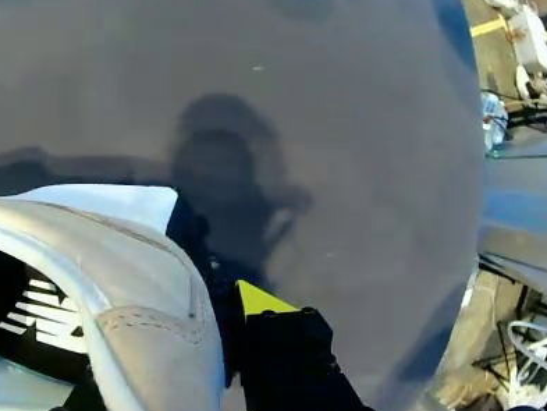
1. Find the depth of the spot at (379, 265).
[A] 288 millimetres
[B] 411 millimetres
[A]
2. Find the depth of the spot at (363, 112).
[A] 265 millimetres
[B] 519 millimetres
[A]
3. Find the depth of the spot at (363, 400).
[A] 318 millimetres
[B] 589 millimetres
[A]
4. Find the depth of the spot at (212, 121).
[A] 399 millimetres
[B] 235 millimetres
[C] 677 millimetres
[B]
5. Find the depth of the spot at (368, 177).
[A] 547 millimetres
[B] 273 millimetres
[B]
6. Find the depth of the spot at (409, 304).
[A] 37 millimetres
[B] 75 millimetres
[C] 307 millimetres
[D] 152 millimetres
[C]
